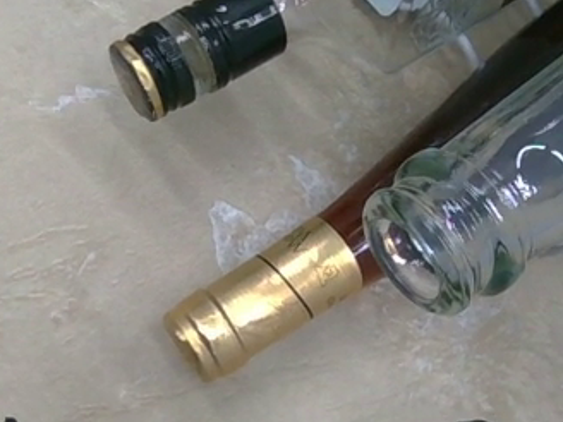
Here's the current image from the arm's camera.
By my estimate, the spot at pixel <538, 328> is 31.5 centimetres from the camera.
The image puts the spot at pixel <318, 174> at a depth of 30.3 centimetres.
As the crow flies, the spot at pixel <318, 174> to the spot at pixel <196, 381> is 9.6 centimetres.
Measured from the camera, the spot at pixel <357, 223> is 25.1 centimetres away.
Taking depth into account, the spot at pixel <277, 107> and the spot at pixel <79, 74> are 7.8 centimetres apart.
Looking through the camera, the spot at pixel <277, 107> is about 30.4 centimetres away.
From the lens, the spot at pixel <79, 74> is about 28.5 centimetres away.
